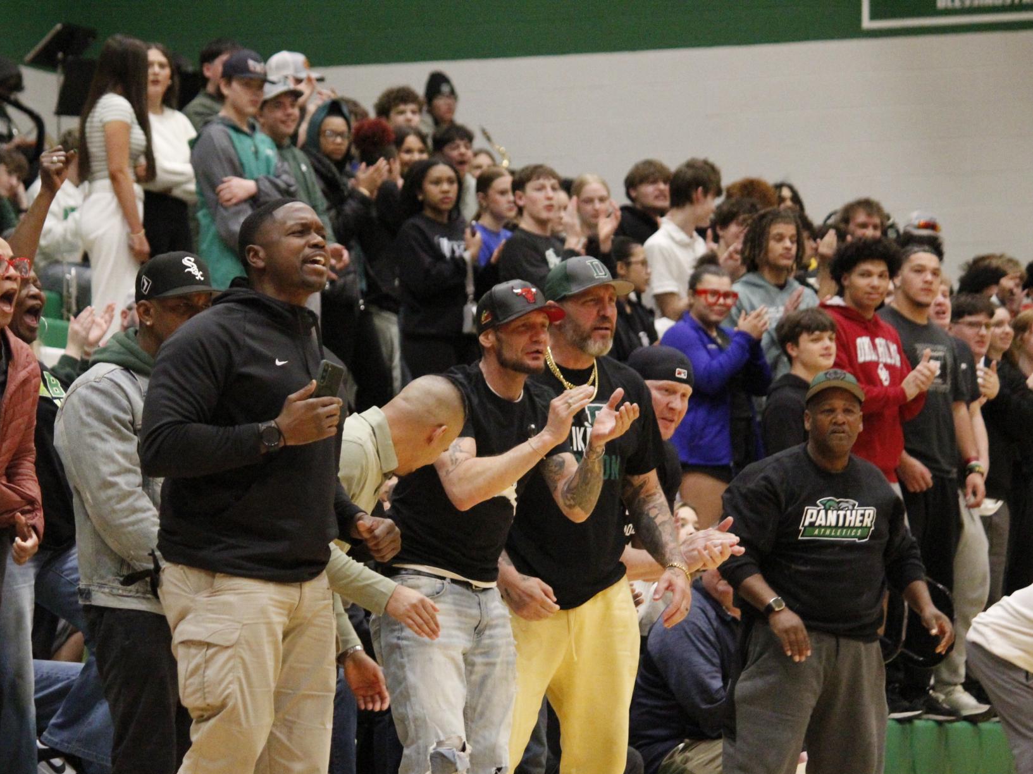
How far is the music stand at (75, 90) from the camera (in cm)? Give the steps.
Endpoints: (81, 56), (71, 116)
Physical size ≈ 38.5 cm
Size in the image = √((81 − 71)² + (116 − 56)²) = 61 px
Focal length ≈ 3300 px
Depth = focal length × physical size ÷ size in the image = 3300 × 38.5 ÷ 61 = 2082.8 cm
